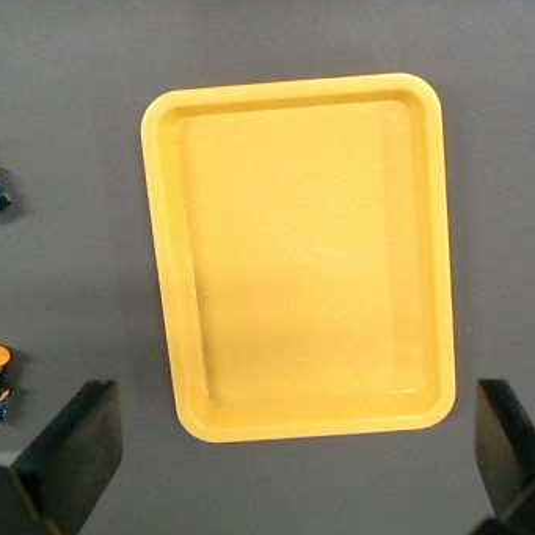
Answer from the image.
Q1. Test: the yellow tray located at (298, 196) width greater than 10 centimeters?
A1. Yes.

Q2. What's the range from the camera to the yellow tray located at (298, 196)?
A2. About 22 inches.

